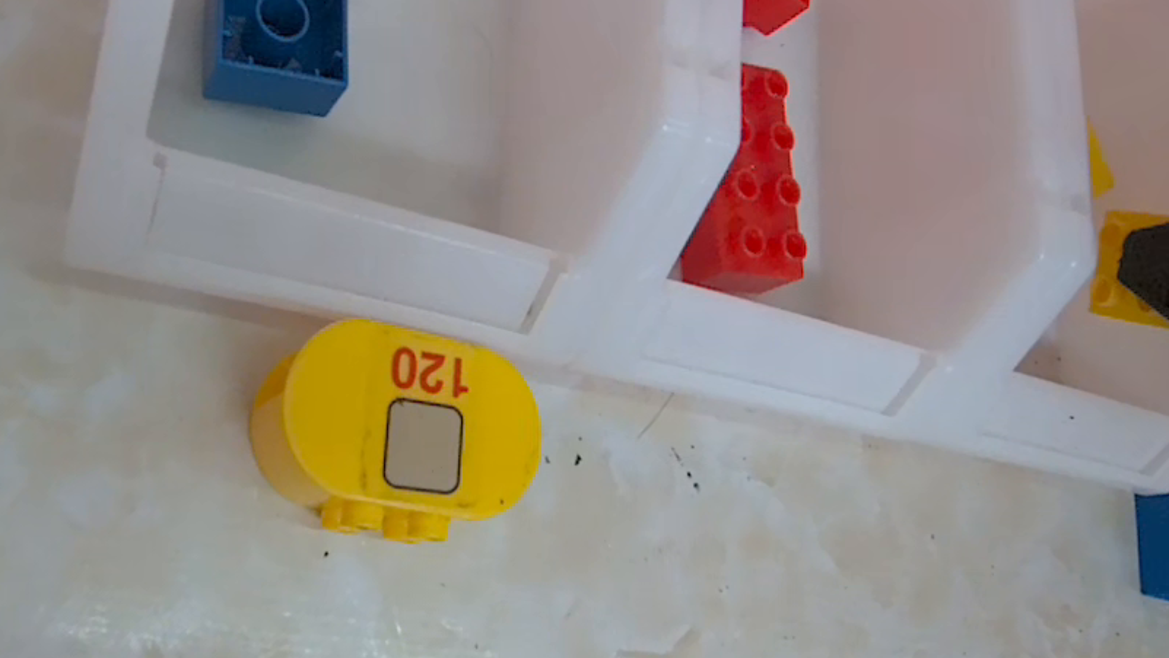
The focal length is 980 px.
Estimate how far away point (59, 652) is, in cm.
21.1
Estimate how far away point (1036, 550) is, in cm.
35.1
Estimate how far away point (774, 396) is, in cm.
26.8
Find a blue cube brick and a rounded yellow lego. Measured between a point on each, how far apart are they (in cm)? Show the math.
Blue cube brick: pixel (276, 48), depth ~ 23.7 cm
Rounded yellow lego: pixel (393, 419), depth ~ 22.0 cm
Gap in the image plane ~ 8.7 cm
Depth gap = 23.7 - 22.0 = 1.7 cm
Total distance = sqrt(gap in the image plane**2 + depth gap**2) = sqrt(8.7**2 + 1.7**2) = 8.9 cm
